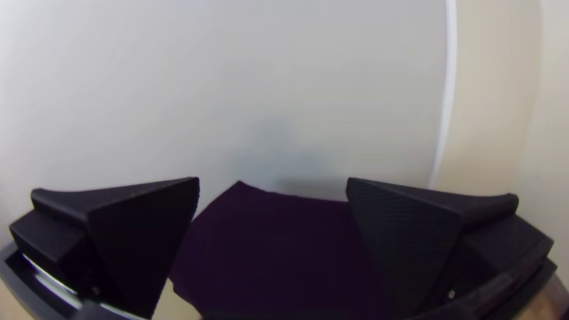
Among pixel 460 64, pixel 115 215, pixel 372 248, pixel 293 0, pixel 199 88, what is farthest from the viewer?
pixel 460 64

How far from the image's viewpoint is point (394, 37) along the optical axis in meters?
0.33

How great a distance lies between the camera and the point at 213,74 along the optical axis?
0.31 meters

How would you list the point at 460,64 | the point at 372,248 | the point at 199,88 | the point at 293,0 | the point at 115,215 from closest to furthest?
the point at 115,215
the point at 372,248
the point at 293,0
the point at 199,88
the point at 460,64

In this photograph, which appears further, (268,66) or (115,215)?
(268,66)

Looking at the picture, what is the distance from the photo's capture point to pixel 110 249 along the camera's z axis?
1.87 inches

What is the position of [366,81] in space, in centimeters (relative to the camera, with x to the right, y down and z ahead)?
(14.4, -13.3, 36.8)

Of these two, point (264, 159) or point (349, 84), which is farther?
point (264, 159)

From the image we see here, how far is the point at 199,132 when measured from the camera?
353 millimetres

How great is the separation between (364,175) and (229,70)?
0.34 meters

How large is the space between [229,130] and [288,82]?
4.79 inches

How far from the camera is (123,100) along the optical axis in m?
0.29

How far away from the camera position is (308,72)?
0.34 m

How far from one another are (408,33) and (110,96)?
538mm

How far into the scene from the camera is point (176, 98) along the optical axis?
31.6 centimetres

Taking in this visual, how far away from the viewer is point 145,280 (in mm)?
61

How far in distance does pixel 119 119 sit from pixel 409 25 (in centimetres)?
54.3

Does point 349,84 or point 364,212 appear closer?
point 364,212

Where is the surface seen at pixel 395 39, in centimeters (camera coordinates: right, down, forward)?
(20.3, -20.6, 33.6)

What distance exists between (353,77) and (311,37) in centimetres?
10.1

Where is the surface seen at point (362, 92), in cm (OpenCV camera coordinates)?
(13.9, -11.5, 37.8)

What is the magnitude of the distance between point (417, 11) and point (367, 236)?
0.43 m

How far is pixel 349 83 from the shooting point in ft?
1.19
